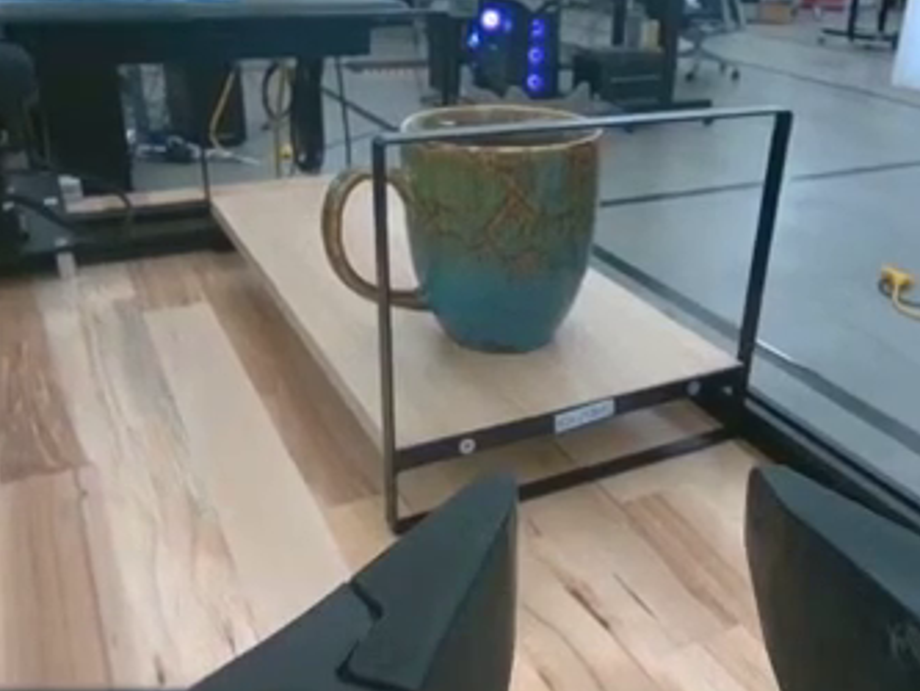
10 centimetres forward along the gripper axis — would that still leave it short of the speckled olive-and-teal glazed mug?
yes
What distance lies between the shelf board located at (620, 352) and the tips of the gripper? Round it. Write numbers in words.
thirty-eight centimetres
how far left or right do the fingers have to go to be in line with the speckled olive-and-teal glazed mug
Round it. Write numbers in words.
left by three centimetres
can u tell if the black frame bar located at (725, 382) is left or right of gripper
right
